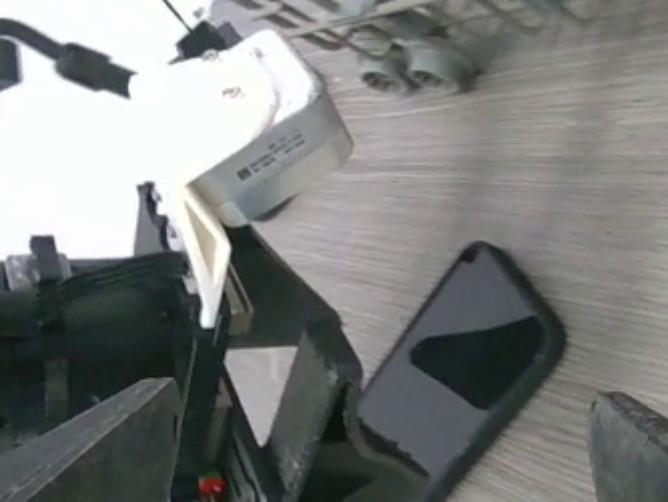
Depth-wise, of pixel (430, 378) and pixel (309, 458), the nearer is pixel (309, 458).
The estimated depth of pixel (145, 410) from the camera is 13.2 centimetres.
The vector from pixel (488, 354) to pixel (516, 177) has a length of 8.3 centimetres.
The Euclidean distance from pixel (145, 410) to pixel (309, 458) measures 9.9 centimetres.
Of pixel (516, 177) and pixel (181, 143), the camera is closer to pixel (181, 143).
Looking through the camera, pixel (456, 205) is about 38.0 centimetres away.
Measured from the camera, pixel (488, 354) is 32.1 centimetres away.
